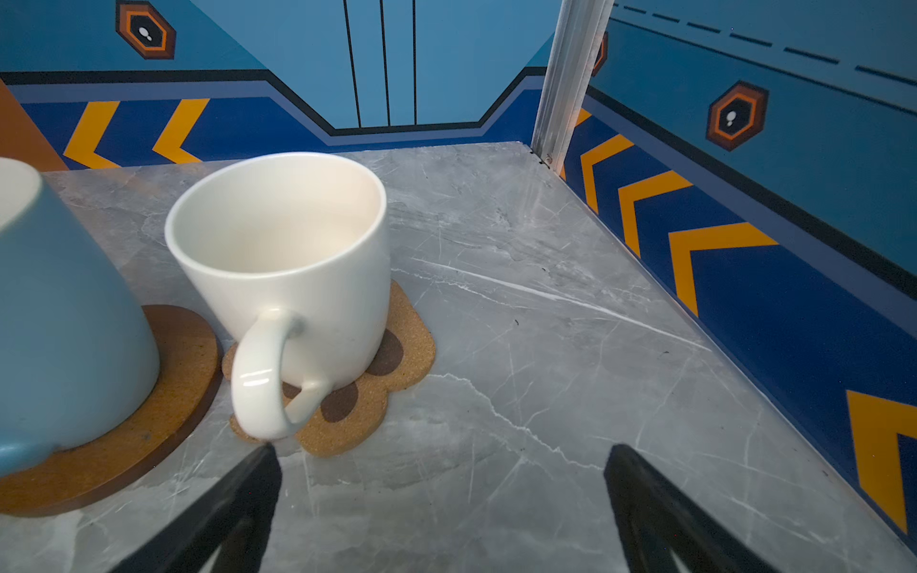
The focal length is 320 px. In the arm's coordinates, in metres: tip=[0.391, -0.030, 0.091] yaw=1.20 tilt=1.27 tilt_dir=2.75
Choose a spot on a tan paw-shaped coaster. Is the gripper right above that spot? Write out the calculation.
Tan paw-shaped coaster: at (366, 397)
Where the gripper would land: (435, 525)
Offset right in the image ≈ -0.041 m
Offset up in the image ≈ 0.055 m
Image right, in the arm's axes = (cos(yaw), sin(yaw)) = (cos(1.20), sin(1.20)) = (0.362, 0.932)
Image up, in the arm's axes = (-sin(yaw), cos(yaw)) = (-0.932, 0.362)
Move = offset right * image right + offset up * image up = -0.041 * (0.362, 0.932) + 0.055 * (-0.932, 0.362) = (-0.066, -0.018) m
New position = tip + move = (0.391, -0.030) + (-0.066, -0.018) = (0.325, -0.048) m
Distance to move = sqrt((-0.066)^2 + (-0.018)^2) = 0.068 m
Lined up (within 0.02 m)? 0.068 >= 0.02, so no
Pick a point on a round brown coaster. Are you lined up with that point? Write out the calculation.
Round brown coaster: at (163, 397)
Where the gripper would land: (435, 525)
Offset right in the image ≈ -0.149 m
Offset up in the image ≈ 0.052 m
Image right, in the arm's axes = (cos(yaw), sin(yaw)) = (cos(1.20), sin(1.20)) = (0.362, 0.932)
Image up, in the arm's axes = (-sin(yaw), cos(yaw)) = (-0.932, 0.362)
Move = offset right * image right + offset up * image up = -0.149 * (0.362, 0.932) + 0.052 * (-0.932, 0.362) = (-0.102, -0.120) m
New position = tip + move = (0.391, -0.030) + (-0.102, -0.120) = (0.289, -0.150) m
Distance to move = sqrt((-0.102)^2 + (-0.120)^2) = 0.157 m
Lined up (within 0.02 m)? 0.157 >= 0.02, so no
